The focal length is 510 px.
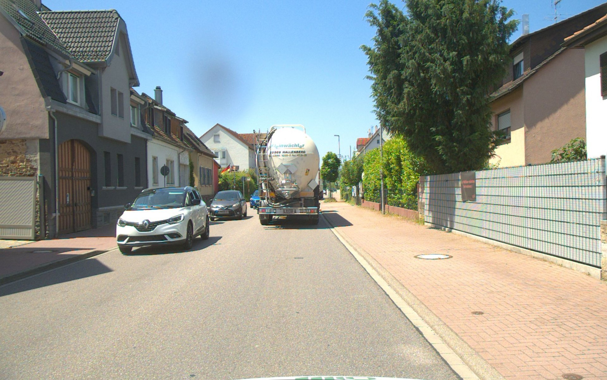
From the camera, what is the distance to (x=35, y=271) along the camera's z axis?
10.0 meters

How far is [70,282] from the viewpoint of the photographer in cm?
896

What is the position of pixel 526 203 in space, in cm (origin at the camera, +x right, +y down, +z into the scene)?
(453, 32, 1063)

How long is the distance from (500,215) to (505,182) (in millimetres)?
811

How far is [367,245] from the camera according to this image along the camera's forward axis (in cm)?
1319

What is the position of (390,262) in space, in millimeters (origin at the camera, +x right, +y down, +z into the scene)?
(1613, 1414, 10039)

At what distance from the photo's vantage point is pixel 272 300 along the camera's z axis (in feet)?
22.7

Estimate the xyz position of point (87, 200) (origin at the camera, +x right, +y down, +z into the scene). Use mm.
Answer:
(-9240, 528, 21366)

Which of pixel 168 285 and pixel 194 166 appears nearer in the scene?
pixel 168 285

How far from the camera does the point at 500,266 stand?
9.05 m

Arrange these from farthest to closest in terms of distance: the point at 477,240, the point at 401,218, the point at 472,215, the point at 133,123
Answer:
the point at 133,123
the point at 401,218
the point at 472,215
the point at 477,240

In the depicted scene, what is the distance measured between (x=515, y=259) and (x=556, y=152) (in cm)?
1084

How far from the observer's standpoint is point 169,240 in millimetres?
12946

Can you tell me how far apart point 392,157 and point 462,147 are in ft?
31.5

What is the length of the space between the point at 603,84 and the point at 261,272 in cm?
1324

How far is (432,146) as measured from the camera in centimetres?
1589

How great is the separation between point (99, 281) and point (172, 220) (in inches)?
169

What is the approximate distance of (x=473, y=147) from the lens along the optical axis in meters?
14.8

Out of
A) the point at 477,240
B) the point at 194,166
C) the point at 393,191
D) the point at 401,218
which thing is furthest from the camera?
the point at 194,166

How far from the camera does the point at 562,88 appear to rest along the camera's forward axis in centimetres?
2252

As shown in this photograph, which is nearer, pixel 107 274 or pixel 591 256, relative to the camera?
pixel 591 256

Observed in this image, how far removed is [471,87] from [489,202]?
139 inches

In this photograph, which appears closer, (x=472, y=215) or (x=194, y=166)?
(x=472, y=215)
